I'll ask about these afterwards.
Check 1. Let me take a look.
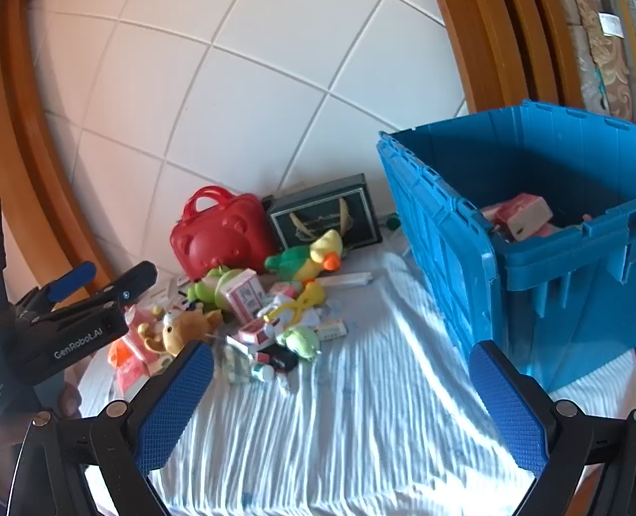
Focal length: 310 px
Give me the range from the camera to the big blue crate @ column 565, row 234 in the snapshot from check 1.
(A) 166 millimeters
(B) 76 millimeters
(A) 166 millimeters
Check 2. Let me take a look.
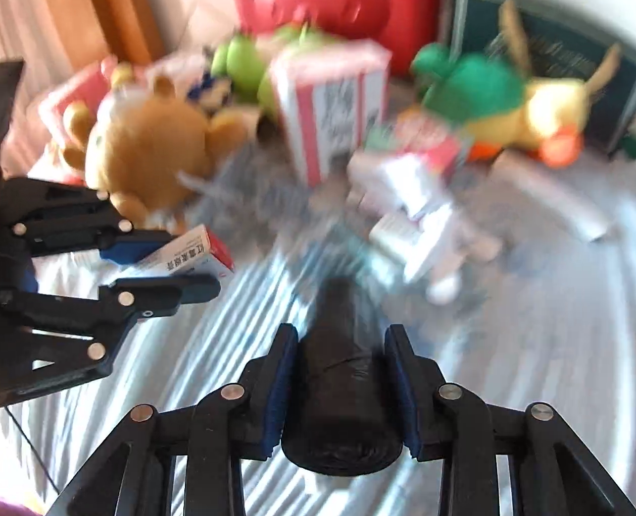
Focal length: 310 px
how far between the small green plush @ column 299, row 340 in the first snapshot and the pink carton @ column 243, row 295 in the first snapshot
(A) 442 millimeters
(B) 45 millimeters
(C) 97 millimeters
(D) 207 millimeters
(D) 207 millimeters
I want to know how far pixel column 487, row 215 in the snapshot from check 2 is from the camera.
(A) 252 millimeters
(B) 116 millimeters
(A) 252 millimeters
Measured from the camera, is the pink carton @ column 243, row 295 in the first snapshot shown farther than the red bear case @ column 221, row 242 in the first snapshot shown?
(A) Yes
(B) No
(B) No
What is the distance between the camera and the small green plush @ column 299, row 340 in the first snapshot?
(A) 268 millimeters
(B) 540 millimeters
(B) 540 millimeters
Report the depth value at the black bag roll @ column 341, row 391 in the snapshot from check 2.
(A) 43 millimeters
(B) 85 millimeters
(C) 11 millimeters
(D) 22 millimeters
(B) 85 millimeters
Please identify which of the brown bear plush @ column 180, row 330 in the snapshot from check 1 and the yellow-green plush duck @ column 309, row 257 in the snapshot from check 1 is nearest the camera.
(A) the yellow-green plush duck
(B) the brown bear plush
(B) the brown bear plush
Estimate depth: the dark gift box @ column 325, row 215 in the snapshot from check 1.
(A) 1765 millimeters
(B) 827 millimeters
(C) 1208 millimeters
(B) 827 millimeters
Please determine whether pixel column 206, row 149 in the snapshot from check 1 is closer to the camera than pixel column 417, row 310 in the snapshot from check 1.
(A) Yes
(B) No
(B) No
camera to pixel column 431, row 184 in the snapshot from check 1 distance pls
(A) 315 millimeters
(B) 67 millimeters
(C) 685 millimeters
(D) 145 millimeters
(A) 315 millimeters
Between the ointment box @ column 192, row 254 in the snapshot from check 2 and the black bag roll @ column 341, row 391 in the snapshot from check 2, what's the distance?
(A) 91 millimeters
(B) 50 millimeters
(A) 91 millimeters
